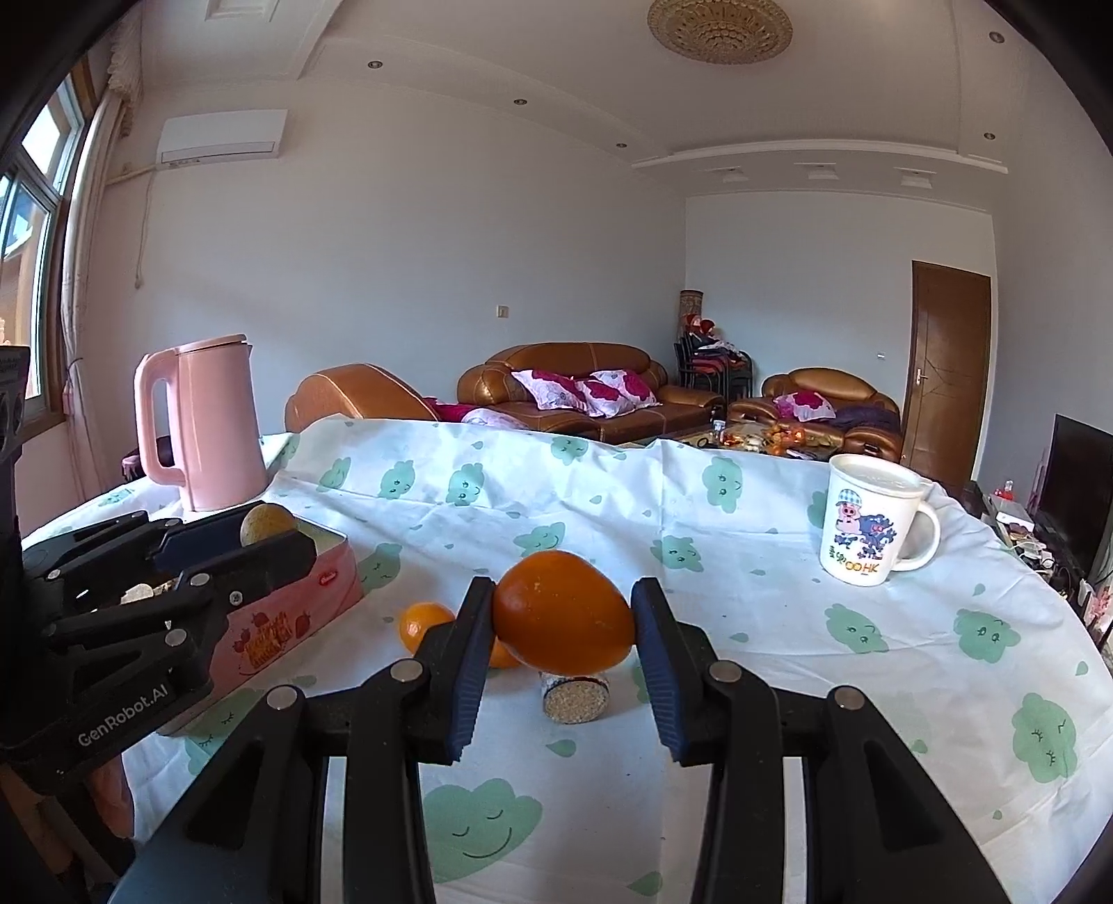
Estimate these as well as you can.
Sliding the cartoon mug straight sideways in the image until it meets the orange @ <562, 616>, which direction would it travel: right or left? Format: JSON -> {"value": "left"}
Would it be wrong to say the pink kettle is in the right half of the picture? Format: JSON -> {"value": "yes"}
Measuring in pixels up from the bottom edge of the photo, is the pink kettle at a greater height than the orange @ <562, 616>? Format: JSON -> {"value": "yes"}
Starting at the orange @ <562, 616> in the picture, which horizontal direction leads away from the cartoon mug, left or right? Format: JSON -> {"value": "left"}
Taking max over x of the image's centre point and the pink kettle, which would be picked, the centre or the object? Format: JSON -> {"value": "the centre"}
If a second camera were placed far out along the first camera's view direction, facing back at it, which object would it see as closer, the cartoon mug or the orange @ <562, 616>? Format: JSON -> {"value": "the cartoon mug"}
